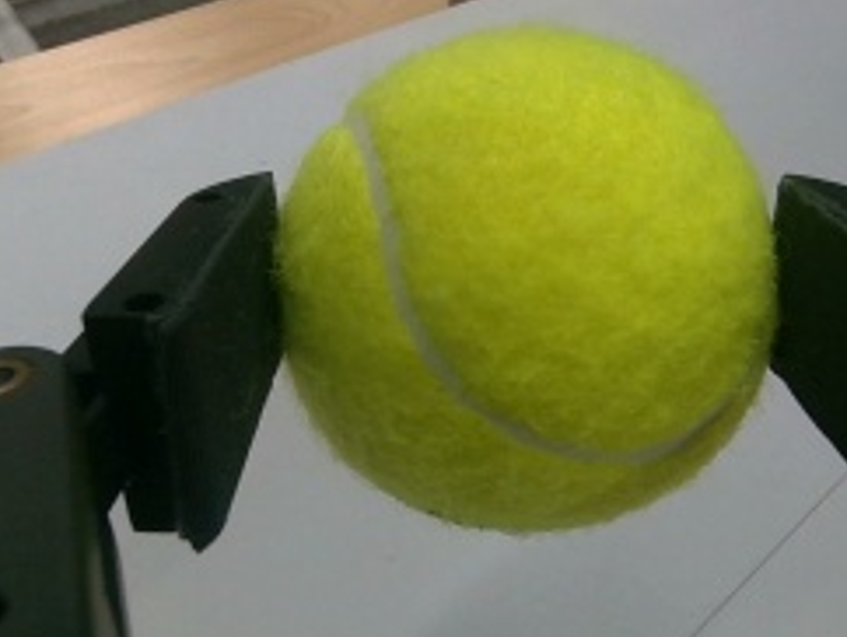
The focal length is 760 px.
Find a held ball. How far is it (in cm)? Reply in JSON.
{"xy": [530, 278], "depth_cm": 8.8}
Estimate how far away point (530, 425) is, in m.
0.09
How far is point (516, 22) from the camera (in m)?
0.42
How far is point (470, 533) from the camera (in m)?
0.23
